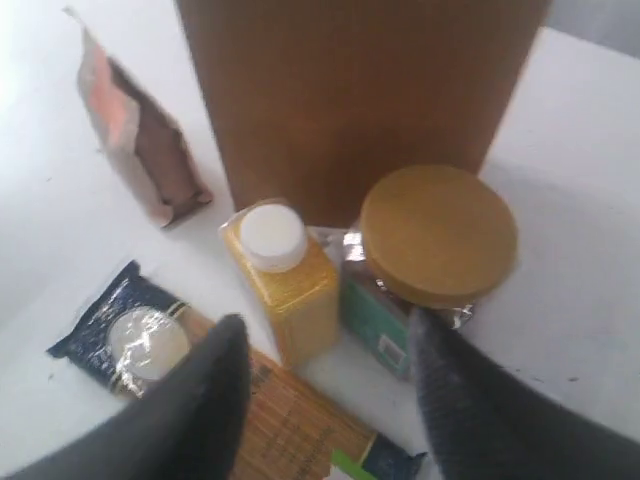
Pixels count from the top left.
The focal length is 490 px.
Is the strip of image to the left of the jar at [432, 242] wider than the strip to its right?
Answer: yes
Moving your eyes upward from the bottom of the picture, which do you hit first: the jar or the packet at [145, 149]?
Answer: the jar
After rotating the image 180 degrees, would the packet at [145, 149] be shown lower than the jar?
Answer: yes
If the image were spun half a turn in its own plane, would the jar lie to the left or right of the packet at [145, 149]?
Answer: left
Starting at the middle of the photo, does the path to the packet at [145, 149] head towards or away from the right border?
Answer: away from
